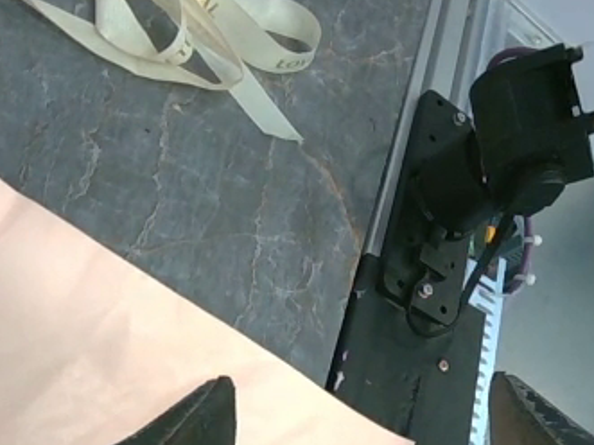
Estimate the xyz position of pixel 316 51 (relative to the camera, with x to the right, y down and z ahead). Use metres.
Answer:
(0.016, -0.127, 0.547)

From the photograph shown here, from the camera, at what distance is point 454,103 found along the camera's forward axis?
613mm

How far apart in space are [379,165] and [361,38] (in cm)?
11.6

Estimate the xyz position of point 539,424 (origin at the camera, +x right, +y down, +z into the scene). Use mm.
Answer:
(39, 32, 107)

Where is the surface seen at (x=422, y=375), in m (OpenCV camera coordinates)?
(0.086, 0.105, 0.468)

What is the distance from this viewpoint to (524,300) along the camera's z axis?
559 millimetres

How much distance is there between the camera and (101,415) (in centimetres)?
35.1

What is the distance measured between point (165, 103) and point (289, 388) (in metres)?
0.191

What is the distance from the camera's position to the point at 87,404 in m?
0.350

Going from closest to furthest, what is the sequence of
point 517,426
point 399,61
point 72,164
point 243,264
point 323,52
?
point 517,426
point 72,164
point 243,264
point 323,52
point 399,61

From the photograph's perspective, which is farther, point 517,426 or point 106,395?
point 106,395

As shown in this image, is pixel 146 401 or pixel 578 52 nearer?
pixel 146 401

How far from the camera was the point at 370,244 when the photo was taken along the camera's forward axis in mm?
494

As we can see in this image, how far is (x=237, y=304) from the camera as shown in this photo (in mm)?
421

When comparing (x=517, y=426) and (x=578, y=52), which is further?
(x=578, y=52)

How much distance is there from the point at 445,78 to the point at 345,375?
304 mm

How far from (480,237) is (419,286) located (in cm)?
10.2

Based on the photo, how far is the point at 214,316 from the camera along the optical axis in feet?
1.338

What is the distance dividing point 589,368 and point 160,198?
1.260 feet

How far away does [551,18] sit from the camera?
0.758 meters

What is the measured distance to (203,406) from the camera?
12.2cm

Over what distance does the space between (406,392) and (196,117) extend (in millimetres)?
223

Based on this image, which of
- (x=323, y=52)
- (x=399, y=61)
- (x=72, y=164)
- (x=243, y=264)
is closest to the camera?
(x=72, y=164)
